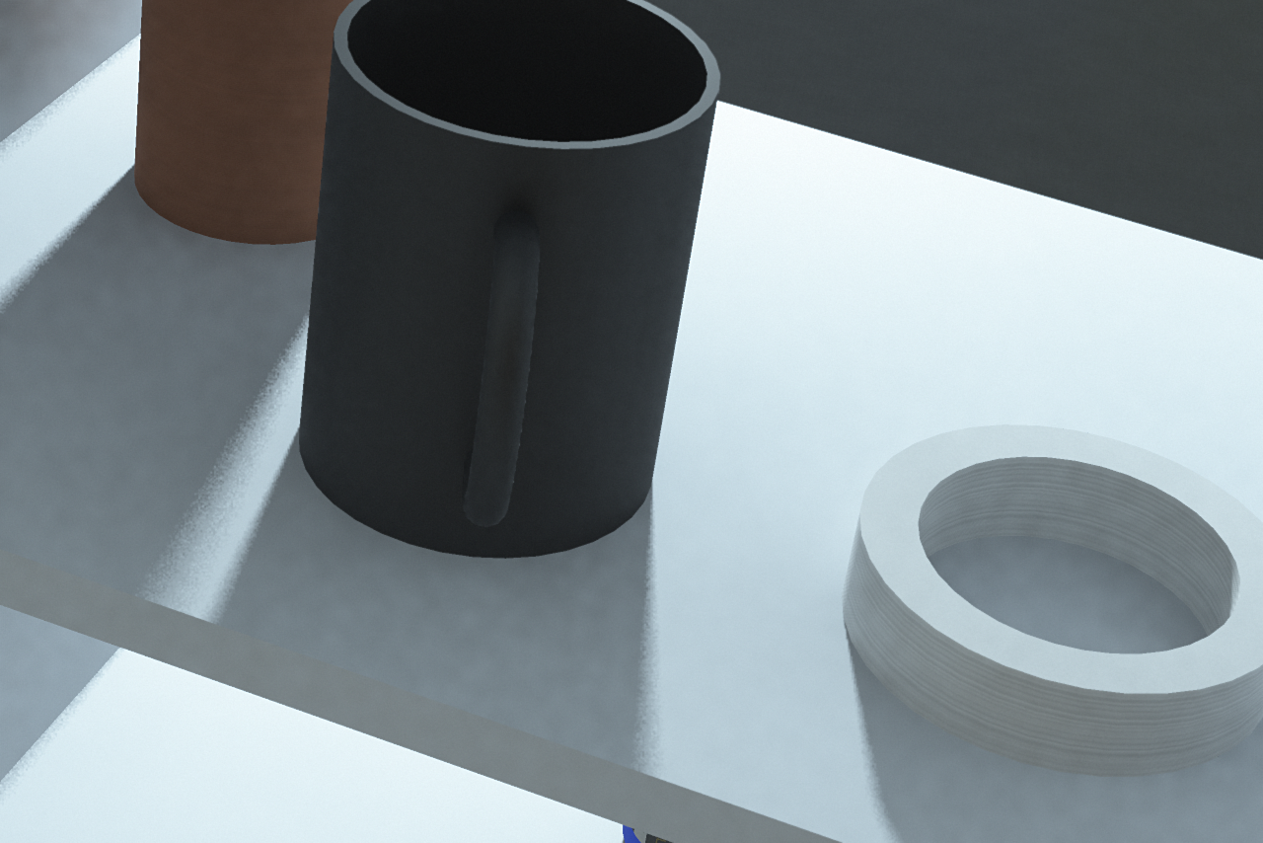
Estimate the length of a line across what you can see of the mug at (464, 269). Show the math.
Physical span: about 8.6 cm
Opposite edges: (314, 257), (684, 289)
Span in pixels = sqrt((684 - 314)^2 + (289 - 257)^2) = 371 px
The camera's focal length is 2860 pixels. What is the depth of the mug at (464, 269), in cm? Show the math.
Distance = focal length * physical span / span in pixels = 2860 * 8.6 / 371 = 66.3 cm
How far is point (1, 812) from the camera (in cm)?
93.0
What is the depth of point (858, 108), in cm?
286.8
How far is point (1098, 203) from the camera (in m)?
2.77
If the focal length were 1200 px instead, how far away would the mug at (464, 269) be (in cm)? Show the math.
Distance = focal length * physical span / span in pixels = 1200 * 8.6 / 371 = 27.8 cm
